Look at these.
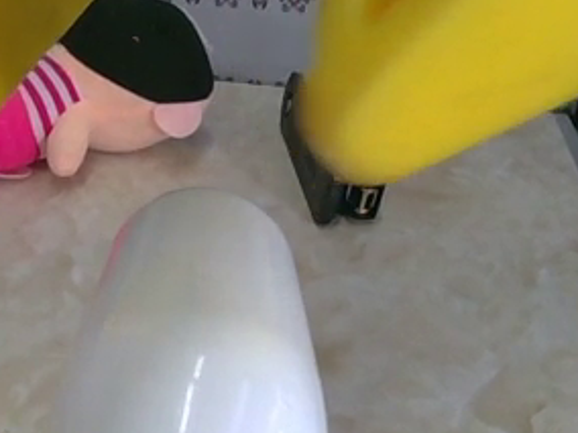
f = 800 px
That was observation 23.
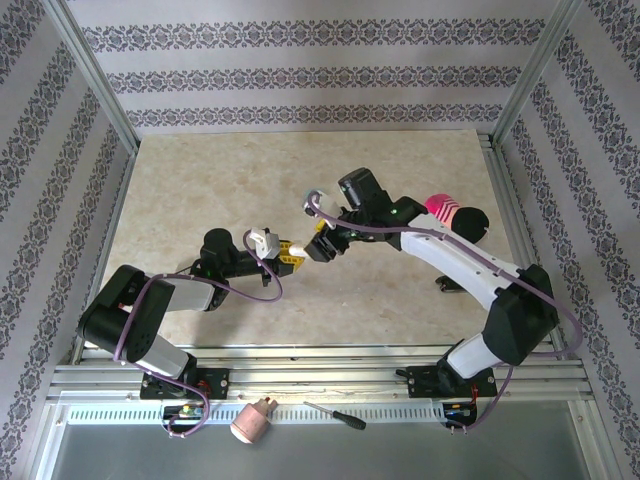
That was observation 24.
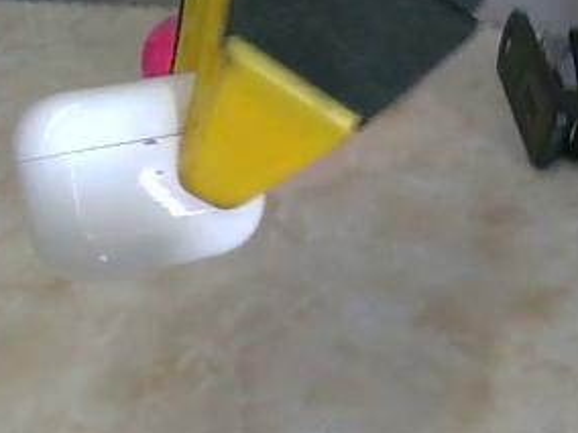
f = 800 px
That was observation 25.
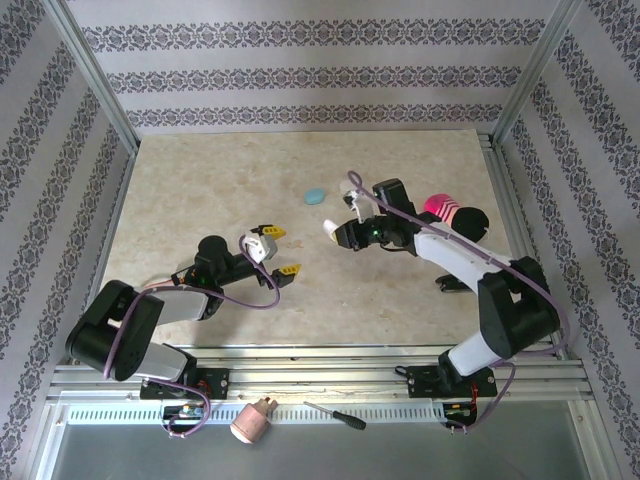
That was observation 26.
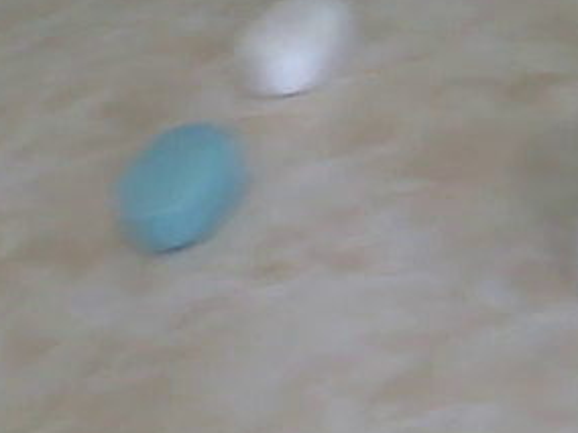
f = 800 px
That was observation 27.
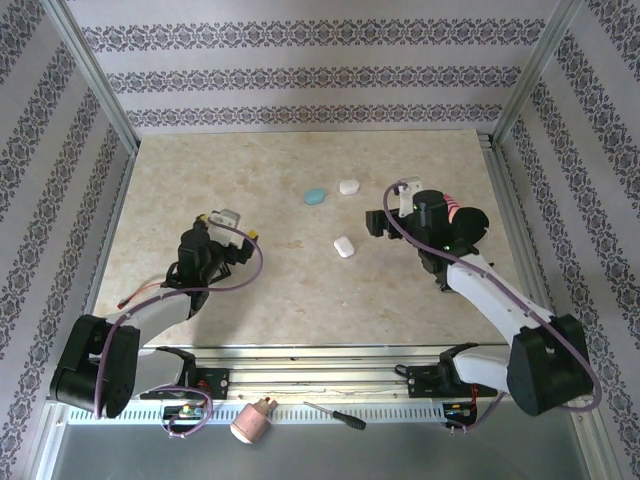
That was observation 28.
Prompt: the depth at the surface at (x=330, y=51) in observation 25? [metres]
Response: 0.171 metres

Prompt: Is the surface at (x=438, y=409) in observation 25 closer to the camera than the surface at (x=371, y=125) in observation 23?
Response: no

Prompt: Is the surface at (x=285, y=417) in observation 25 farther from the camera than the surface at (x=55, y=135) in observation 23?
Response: no

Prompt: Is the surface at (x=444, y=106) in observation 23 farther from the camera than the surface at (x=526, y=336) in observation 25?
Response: no

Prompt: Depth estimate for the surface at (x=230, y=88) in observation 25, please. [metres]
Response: 0.167 metres

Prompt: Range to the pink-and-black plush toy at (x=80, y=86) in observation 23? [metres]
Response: 0.478 metres

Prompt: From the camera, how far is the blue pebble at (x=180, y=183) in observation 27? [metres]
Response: 0.320 metres

